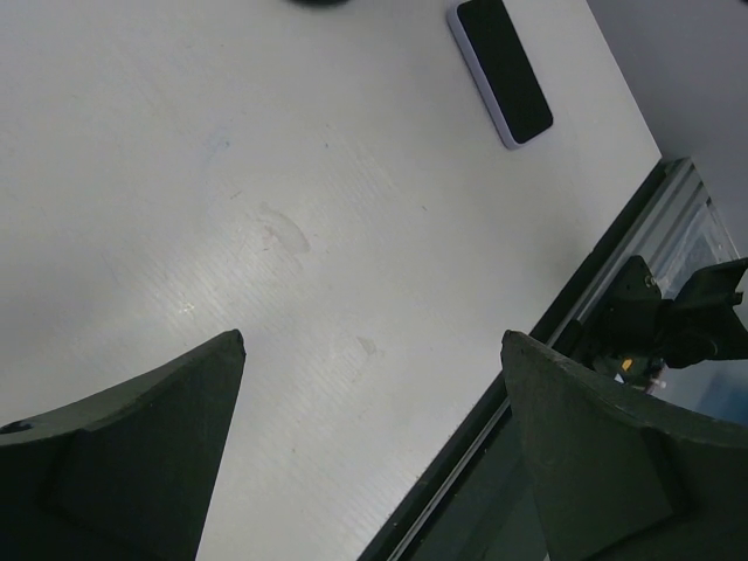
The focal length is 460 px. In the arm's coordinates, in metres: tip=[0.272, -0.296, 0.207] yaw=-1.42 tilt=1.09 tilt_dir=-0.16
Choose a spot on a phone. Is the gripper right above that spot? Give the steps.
Phone: pixel (482, 26)
Going straight down, the gripper lands at: (231, 341)
Error right in the image: about 0.219 m
Error up in the image: about 0.304 m
Image right, in the arm's axes = (cos(yaw), sin(yaw)) = (cos(-1.42), sin(-1.42)) = (0.150, -0.989)
Image up, in the arm's axes = (-sin(yaw), cos(yaw)) = (0.989, 0.150)
Move = error right * image right + error up * image up = 0.219 * (0.150, -0.989) + 0.304 * (0.989, 0.150) = (0.334, -0.171) m
Goal = tip + move = (0.272, -0.296) + (0.334, -0.171) = (0.606, -0.467) m
Distance to move = sqrt(0.334^2 + (-0.171)^2) = 0.375 m
Lined up (within 0.02 m)? 0.375 >= 0.02, so no
